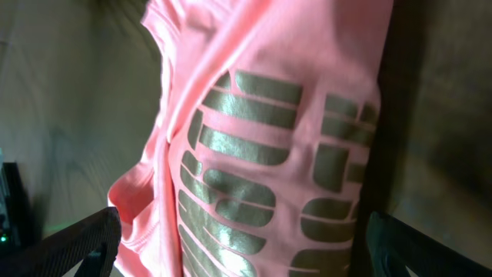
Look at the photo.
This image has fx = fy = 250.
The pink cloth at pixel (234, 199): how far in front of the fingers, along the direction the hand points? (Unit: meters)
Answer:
0.020
